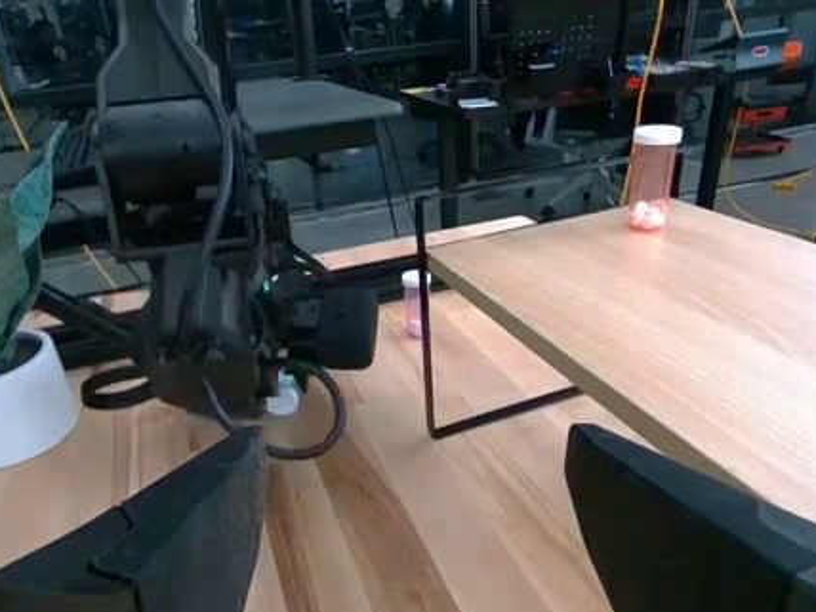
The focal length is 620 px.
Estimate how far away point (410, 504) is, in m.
0.403
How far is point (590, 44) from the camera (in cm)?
220.5
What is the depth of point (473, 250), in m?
0.396
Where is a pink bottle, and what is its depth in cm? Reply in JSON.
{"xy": [656, 140], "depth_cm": 37.2}
